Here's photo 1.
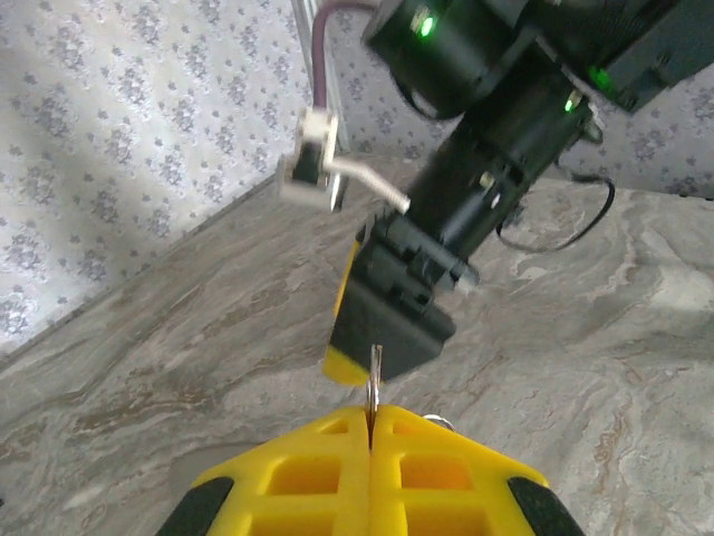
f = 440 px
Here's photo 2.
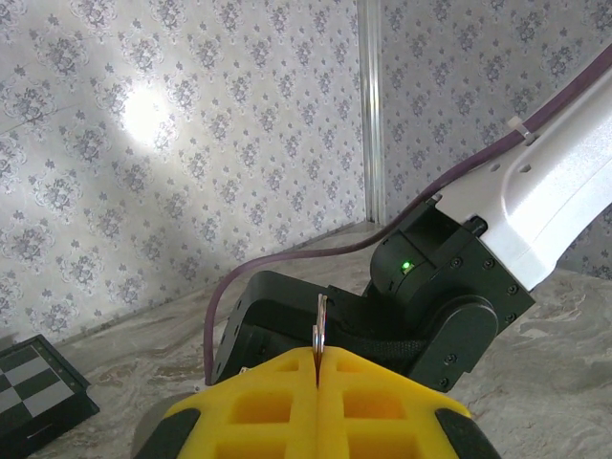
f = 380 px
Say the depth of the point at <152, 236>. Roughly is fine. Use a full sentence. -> From the viewpoint of this photo, the point at <152, 236> is 68 cm away.
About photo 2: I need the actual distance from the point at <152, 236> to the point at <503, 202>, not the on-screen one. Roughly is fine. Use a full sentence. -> The straight-line distance between the point at <152, 236> and the point at <503, 202> is 63 cm.
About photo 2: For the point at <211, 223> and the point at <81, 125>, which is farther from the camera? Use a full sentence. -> Between the point at <211, 223> and the point at <81, 125>, the greater distance from the camera belongs to the point at <211, 223>.
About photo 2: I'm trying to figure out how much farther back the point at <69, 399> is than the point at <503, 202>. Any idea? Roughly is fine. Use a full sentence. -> Behind the point at <503, 202>, at a greater camera distance, sits the point at <69, 399>, by 23 cm.
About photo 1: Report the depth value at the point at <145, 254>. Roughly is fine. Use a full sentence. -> The distance from the camera to the point at <145, 254> is 69 cm.
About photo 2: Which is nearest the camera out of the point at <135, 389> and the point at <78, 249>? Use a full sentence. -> Between the point at <78, 249> and the point at <135, 389>, the nearer to the camera turns out to be the point at <135, 389>.
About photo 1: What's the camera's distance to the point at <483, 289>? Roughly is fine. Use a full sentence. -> From the look of it, the point at <483, 289> is 51 cm from the camera.
